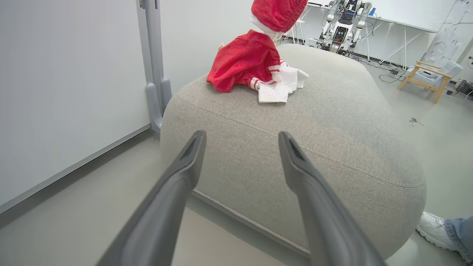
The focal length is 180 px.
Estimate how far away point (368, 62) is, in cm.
310.6
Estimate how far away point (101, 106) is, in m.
0.509
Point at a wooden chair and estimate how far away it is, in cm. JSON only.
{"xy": [429, 75], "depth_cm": 213.1}
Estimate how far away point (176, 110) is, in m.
0.391
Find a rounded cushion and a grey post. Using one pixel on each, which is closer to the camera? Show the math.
Rounded cushion: pixel (295, 122), depth ≈ 33.5 cm
Grey post: pixel (153, 55), depth ≈ 60.7 cm
Comparison: 33.5 < 60.7
Answer: rounded cushion
